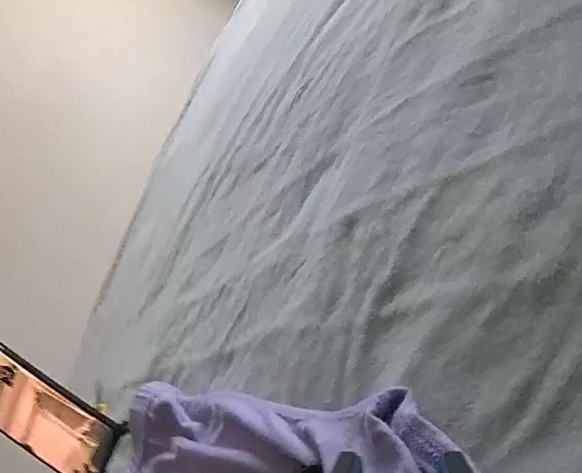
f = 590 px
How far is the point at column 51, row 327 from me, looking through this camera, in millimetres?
Close to 1746 millimetres.

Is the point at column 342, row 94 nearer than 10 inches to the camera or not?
No

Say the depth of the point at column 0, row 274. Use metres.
It's 1.713 metres away.

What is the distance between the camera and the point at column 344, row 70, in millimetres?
399 millimetres from the camera.

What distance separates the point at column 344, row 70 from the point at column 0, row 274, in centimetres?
I'd say 164.3 centimetres.

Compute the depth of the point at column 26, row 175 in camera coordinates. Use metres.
Close to 1.820 metres.

